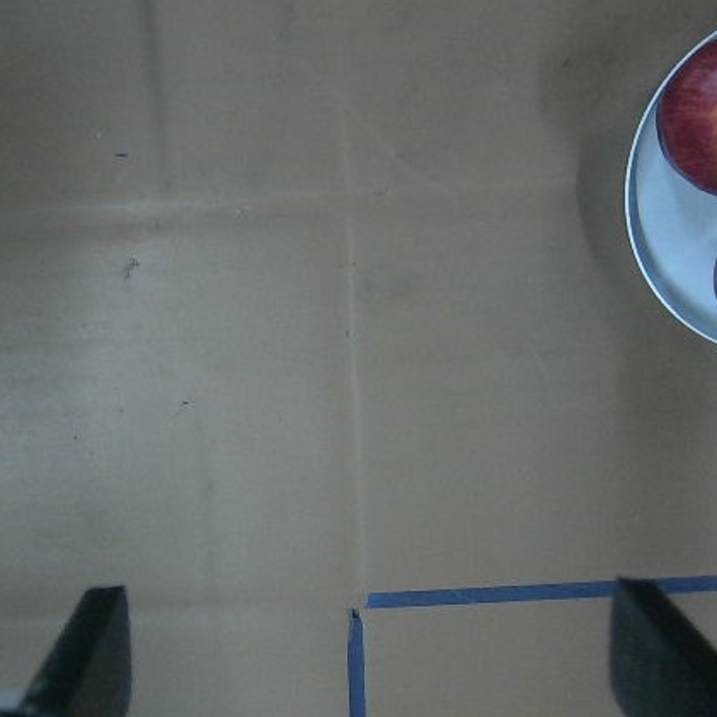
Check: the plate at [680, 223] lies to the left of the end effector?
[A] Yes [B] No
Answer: [B] No
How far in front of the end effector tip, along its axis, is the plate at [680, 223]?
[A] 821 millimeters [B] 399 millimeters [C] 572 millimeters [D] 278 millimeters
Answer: [D] 278 millimeters
